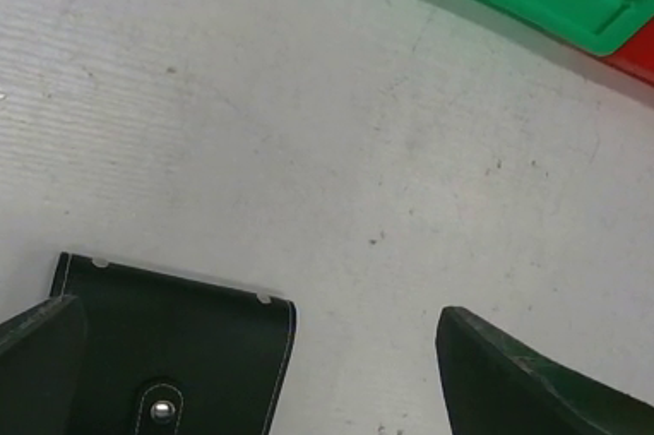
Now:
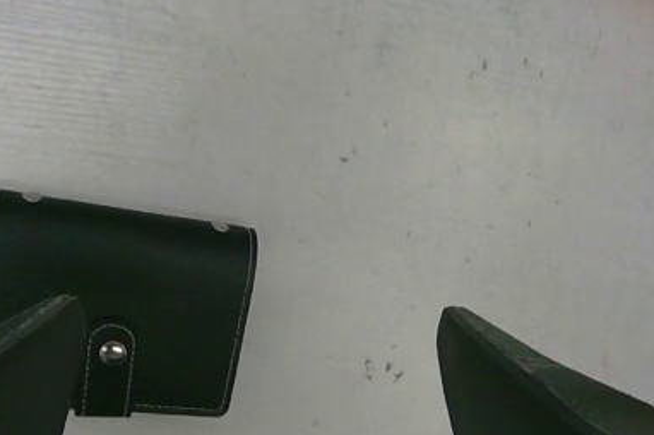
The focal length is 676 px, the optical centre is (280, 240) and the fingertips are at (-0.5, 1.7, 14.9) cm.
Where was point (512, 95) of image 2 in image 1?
[521, 191]
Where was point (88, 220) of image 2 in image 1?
[146, 286]
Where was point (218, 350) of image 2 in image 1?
[253, 412]
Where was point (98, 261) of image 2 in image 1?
[155, 325]
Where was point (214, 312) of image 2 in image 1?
[253, 376]
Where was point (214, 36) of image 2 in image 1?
[268, 126]
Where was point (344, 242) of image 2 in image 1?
[369, 317]
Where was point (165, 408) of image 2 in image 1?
out of view
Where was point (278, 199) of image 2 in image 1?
[313, 275]
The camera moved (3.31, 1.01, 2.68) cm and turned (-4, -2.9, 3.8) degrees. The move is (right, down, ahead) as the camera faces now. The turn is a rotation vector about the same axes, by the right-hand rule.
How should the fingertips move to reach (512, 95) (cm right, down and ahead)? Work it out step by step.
In image 1: (521, 191)
Lens distortion: small
Without the rotation = (521, 191) rotated by (4, 2.9, -3.8) degrees = (557, 124)
Shift in x = 557 - 512 = 45 px
Pixels from centre = 557 - 280 = 277 px
Depth = (focal length * move right - pixels from centre * move ahead) / shift = (676 * 3.31 - 277 * 2.68) / 45 = (2237.56 - 742.36) / 45 = 1495.2 / 45 = 33.2 cm
Right of the camera = (x - centre x) * depth / focal length = (512 - 280) * 33.2 / 676 = 11.4 cm
Down from the camera = (y - centre y) * depth / focal length = (95 - 240) * 33.2 / 676 = -7.1 cm
Offset = (right, down, depth) - fingertips = (11.4, -7.1, 33.2) - (-0.5, 1.7, 14.9) = (11.9, -8.8, 18.3) cm
Between the fingers? no
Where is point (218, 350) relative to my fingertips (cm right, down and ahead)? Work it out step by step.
In image 1: (253, 412)
Lens distortion: small
Without the rotation = (253, 412) rotated by (4, 2.9, -3.8) degrees = (297, 363)
Shift in x = 297 - 218 = 79 px
Pixels from centre = 297 - 280 = 17 px
Depth = (focal length * move right - pixels from centre * move ahead) / shift = (676 * 3.31 - 17 * 2.68) / 79 = (2237.56 - 45.56) / 79 = 2192 / 79 = 27.7 cm
Right of the camera = (x - centre x) * depth / focal length = (218 - 280) * 27.7 / 676 = -2.5 cm
Down from the camera = (y - centre y) * depth / focal length = (350 - 240) * 27.7 / 676 = 4.5 cm
Offset = (right, down, depth) - fingertips = (-2.5, 4.5, 27.7) - (-0.5, 1.7, 14.9) = (-2.0, 2.8, 12.8) cm
Between the fingers? no
